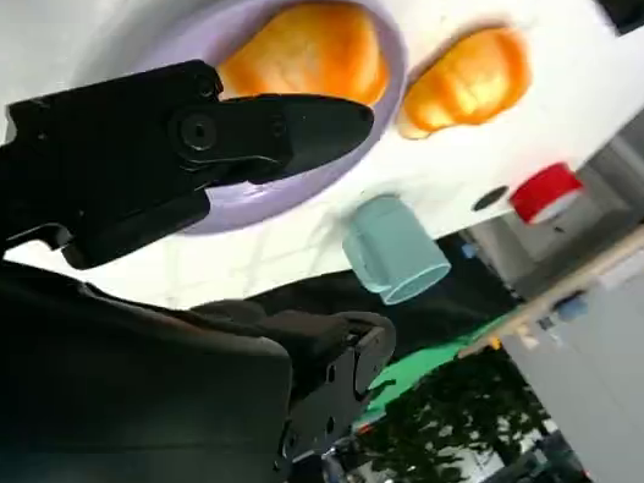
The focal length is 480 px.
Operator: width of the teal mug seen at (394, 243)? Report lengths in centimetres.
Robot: 9.3 centimetres
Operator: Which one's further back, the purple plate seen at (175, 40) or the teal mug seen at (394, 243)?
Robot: The teal mug is the more distant one.
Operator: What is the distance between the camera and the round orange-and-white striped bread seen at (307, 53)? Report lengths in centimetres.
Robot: Looks like 24.8 centimetres.
